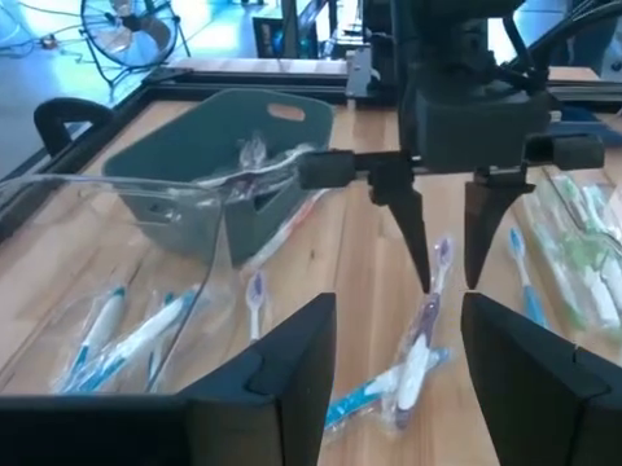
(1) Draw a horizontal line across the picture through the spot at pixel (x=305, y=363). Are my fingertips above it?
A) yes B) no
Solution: A) yes
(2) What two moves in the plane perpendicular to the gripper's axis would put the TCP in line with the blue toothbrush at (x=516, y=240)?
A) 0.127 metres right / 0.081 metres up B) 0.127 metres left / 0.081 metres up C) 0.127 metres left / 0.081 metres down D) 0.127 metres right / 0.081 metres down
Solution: D) 0.127 metres right / 0.081 metres down
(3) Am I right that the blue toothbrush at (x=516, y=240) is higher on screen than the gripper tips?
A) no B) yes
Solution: B) yes
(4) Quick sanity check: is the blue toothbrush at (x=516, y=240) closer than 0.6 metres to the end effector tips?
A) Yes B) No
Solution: A) Yes
